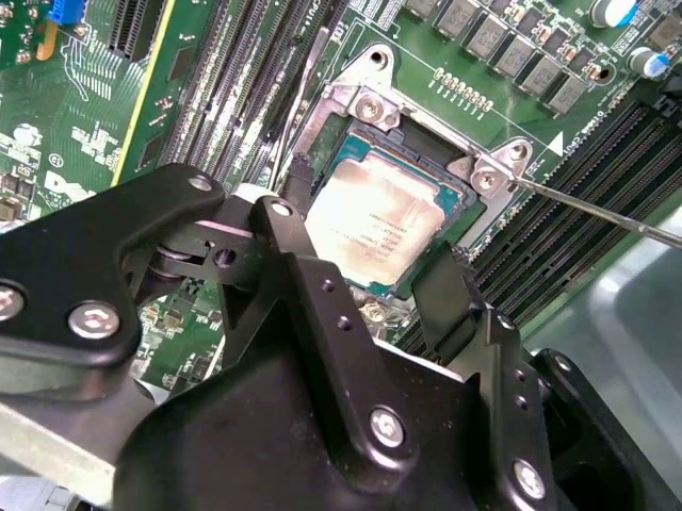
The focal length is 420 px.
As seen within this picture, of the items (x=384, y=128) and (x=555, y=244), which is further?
(x=555, y=244)

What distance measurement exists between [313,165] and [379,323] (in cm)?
7.4

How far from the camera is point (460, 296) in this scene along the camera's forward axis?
0.426 ft

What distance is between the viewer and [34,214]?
0.542 feet

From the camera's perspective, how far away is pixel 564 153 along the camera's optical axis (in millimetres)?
142

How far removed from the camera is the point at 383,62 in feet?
0.422

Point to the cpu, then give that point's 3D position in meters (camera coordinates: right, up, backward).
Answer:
(373, 218), at (0.012, 0.012, -0.151)

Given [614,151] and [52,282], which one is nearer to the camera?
[52,282]

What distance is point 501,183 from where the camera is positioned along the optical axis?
0.145 m

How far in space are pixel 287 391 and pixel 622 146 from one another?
0.447ft

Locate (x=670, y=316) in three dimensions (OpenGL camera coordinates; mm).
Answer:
(111, -21, -140)

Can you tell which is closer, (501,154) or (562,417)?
(562,417)

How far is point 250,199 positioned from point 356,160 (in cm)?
4.1

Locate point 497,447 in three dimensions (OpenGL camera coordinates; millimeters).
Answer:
(27, -34, -72)

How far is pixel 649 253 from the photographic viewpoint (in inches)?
6.15

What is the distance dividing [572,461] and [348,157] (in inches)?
4.13

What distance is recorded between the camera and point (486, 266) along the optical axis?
0.167 m

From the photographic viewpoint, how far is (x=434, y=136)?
5.49 inches
